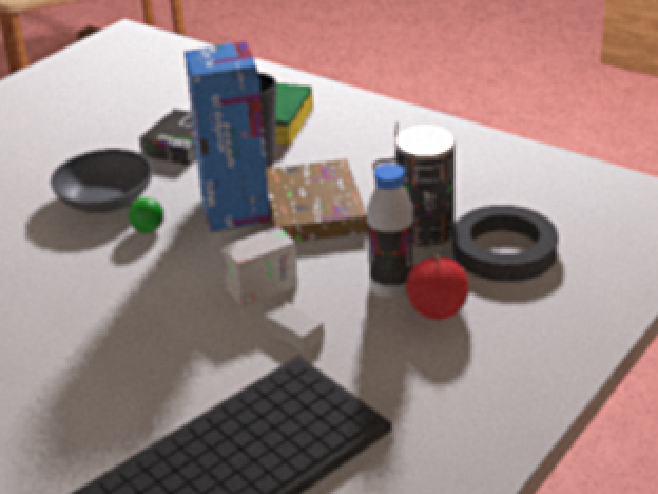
### What's the distance to the box at (228, 136) from the camera position?
1. 2.90 m
2. 1.92 m
3. 1.27 m
3.

### Need to know how much deeper the spot at (133, 281) is than the spot at (224, 421).
1. 0.49 m
2. 0.20 m
3. 0.32 m
4. 0.77 m
2.

### How far apart are the box at (228, 136) and the spot at (68, 391) in real space, point to point?
1. 0.72 m
2. 0.33 m
3. 0.15 m
4. 0.07 m
2.

### Are the camera and the spot at (311, 387) separated by more than 0.52 m?
1. No
2. Yes
2.

### does the spot at (361, 172) exceed 1.9 m in distance from the camera
1. Yes
2. No
2.

### For this image, determine the depth of the spot at (28, 252).
1. 1.32 m
2. 0.85 m
3. 0.54 m
4. 2.06 m
1.

### Where along the depth axis is the spot at (300, 307), counting from the camera?
1. 1.21 m
2. 0.63 m
1.

### is the spot at (68, 391) further away than 2 m from cam
1. Yes
2. No
2.

